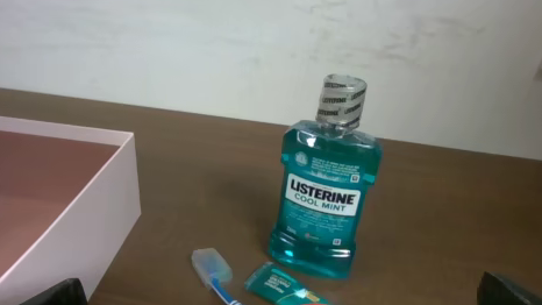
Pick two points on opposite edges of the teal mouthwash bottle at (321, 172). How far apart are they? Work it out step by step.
True size ~ 6.9 cm
Edges: (283, 162), (369, 185)
Apparent size = sqrt((369 - 283)**2 + (185 - 162)**2) = 89 px
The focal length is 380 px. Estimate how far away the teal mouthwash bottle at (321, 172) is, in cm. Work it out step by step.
Distance = focal length * true size / apparent size = 380 * 6.9 / 89 = 29.5 cm
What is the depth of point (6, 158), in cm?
36.4
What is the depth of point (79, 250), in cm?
26.5
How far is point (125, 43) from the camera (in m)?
0.598
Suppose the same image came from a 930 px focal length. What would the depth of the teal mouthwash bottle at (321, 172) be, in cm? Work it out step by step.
Distance = focal length * true size / apparent size = 930 * 6.9 / 89 = 72.1 cm
